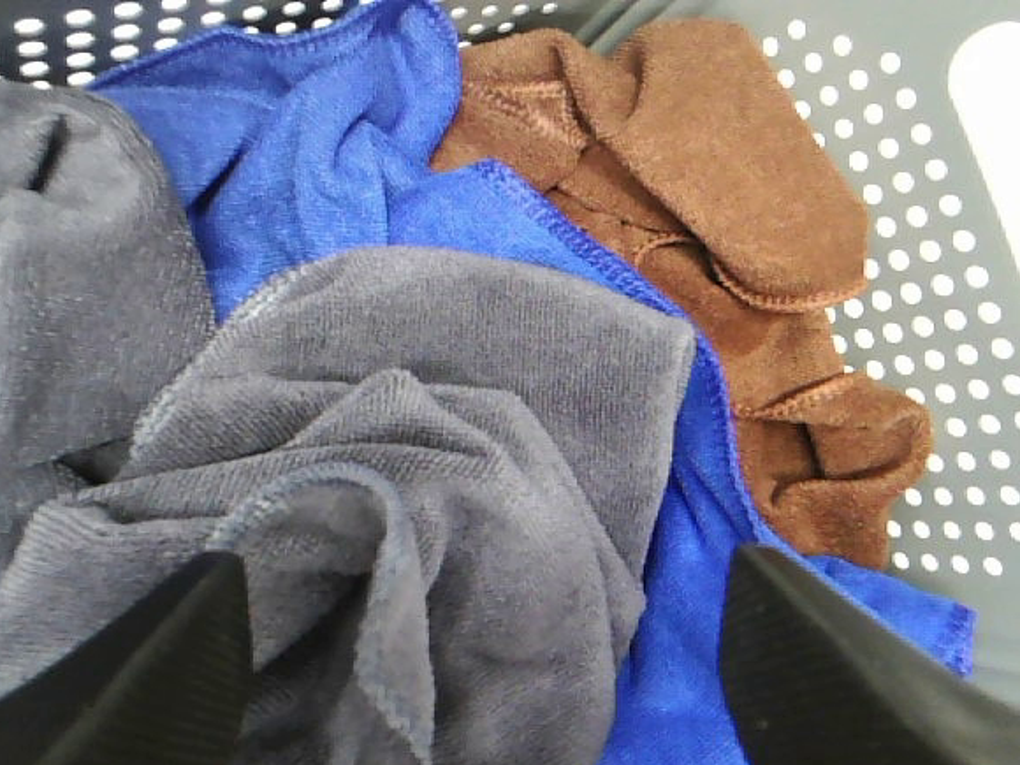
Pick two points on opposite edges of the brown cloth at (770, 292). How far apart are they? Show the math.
Actual size ≈ 17.1 cm
Edge pixels: (528, 34), (925, 457)
Apparent size = √((925 − 528)² + (457 − 34)²) = 580 px
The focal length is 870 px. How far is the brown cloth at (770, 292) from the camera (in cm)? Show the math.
Depth = focal length × actual size / apparent size = 870 × 17.1 / 580 = 25.7 cm
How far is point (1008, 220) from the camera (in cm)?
22.5
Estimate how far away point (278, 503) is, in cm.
14.6
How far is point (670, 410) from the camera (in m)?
0.23
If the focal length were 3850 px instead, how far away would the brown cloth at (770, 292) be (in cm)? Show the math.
Depth = focal length × actual size / apparent size = 3850 × 17.1 / 580 = 113.5 cm
